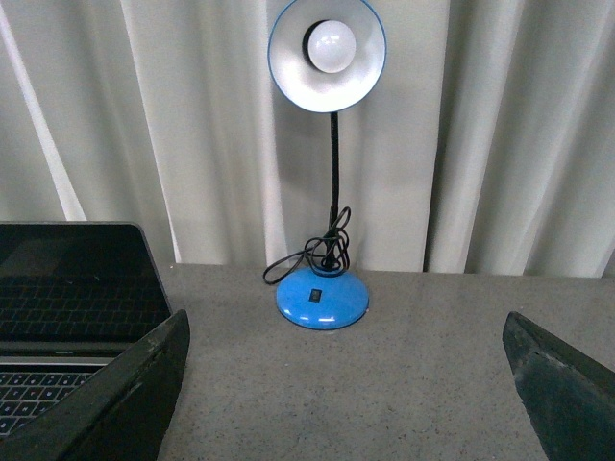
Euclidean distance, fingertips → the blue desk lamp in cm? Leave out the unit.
34.7
